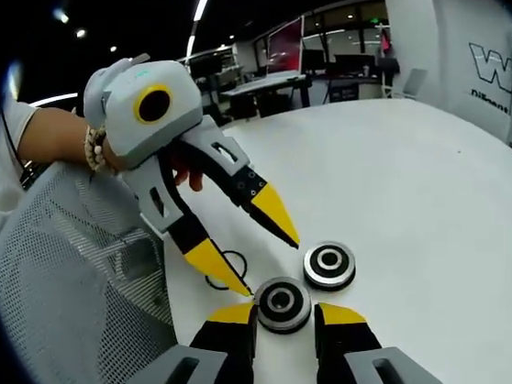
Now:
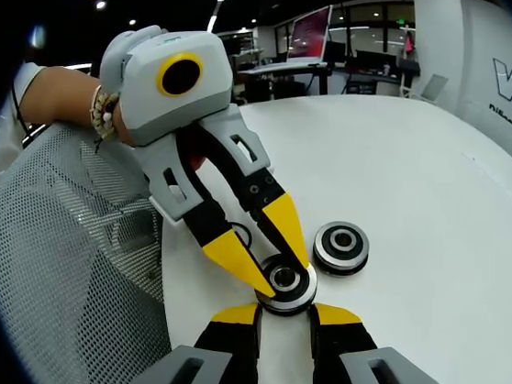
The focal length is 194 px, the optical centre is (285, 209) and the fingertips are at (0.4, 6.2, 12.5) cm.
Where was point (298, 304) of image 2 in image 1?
[295, 321]
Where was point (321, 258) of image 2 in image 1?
[311, 279]
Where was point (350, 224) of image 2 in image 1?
[336, 243]
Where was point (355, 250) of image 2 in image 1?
[342, 267]
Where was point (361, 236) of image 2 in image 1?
[346, 253]
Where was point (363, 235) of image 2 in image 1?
[349, 251]
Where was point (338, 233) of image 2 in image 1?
[324, 253]
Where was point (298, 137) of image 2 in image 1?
[283, 157]
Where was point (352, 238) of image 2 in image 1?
[338, 257]
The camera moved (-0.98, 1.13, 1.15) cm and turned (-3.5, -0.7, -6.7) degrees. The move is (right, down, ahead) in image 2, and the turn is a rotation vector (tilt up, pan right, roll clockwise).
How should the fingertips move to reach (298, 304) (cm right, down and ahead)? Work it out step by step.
Same point in image 1: (295, 321)
Lens distortion: too large to triangulate
Depth by eye: about 10.8 cm
Right of the camera: about 0.7 cm
Down from the camera: about 5.7 cm
From the fingertips = (right, down, depth) - fingertips = (0.7, 5.7, 10.8) - (0.4, 6.2, 12.5) = (0.3, -0.5, -1.7) cm
Between the fingers? yes
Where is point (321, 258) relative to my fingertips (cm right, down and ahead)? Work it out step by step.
Same point in image 1: (311, 279)
Lens distortion: small
Without the rotation = (311, 279) rotated by (3.5, 0.7, 6.7) degrees = (305, 269)
Shift in x = 305 - 321 = -16 px
Pixels from centre = 305 - 285 = 20 px
Depth = (focal length * move right - pixels from centre * move ahead) / shift = (194 * (-0.98) - 20 * 1.15) / (-16) = (-190.12 - 23) / (-16) = -213.12 / (-16) = 13.3 cm
Right of the camera = (x - centre x) * depth / focal length = (321 - 285) * 13.3 / 194 = 2.5 cm
Down from the camera = (y - centre y) * depth / focal length = (258 - 209) * 13.3 / 194 = 3.4 cm
From the fingertips = (right, down, depth) - fingertips = (2.5, 3.4, 13.3) - (0.4, 6.2, 12.5) = (2.1, -2.8, 0.8) cm
Between the fingers? no
